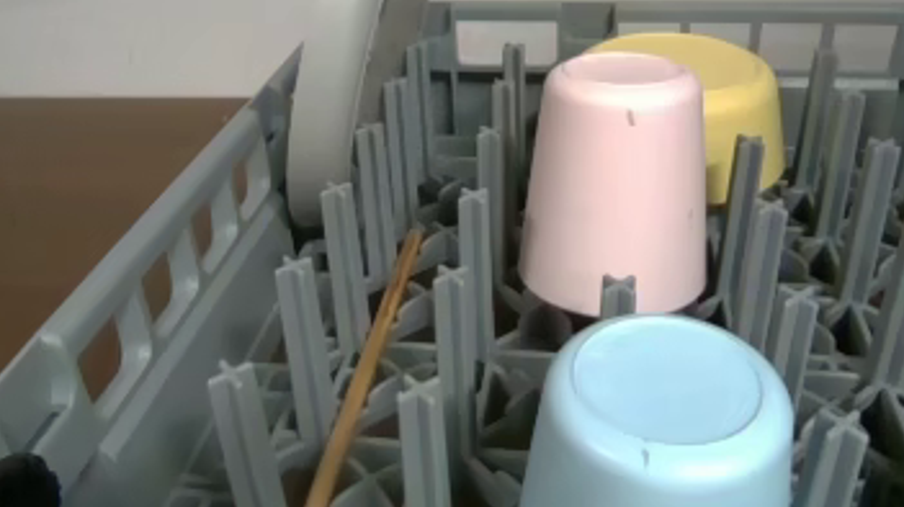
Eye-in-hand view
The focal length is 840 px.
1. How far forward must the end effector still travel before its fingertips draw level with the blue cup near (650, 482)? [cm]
6.5 cm.
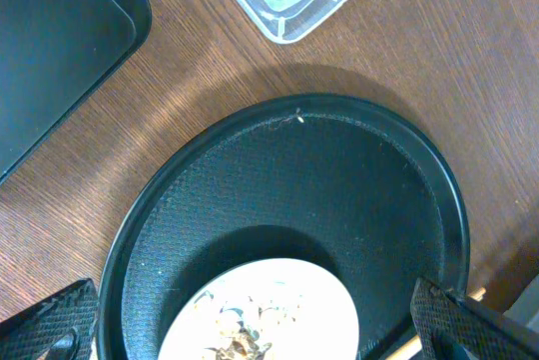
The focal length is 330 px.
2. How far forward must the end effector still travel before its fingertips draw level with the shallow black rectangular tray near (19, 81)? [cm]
14.5 cm.
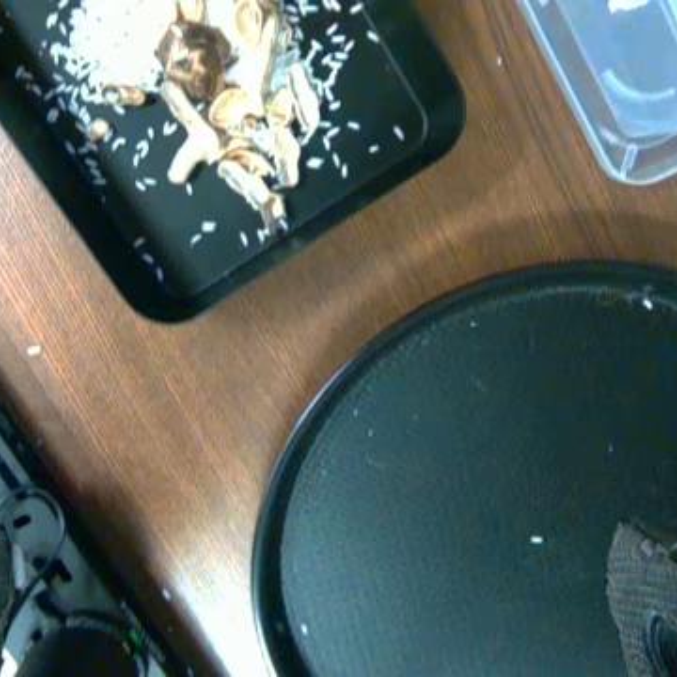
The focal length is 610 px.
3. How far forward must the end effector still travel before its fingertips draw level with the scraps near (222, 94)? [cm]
25.4 cm.
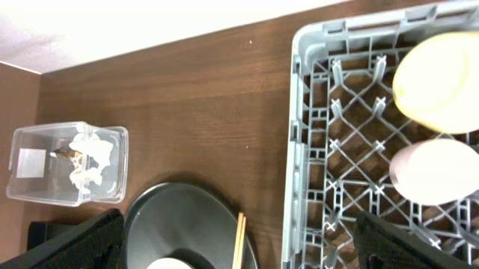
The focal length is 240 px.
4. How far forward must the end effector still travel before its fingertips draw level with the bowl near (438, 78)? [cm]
20.3 cm.
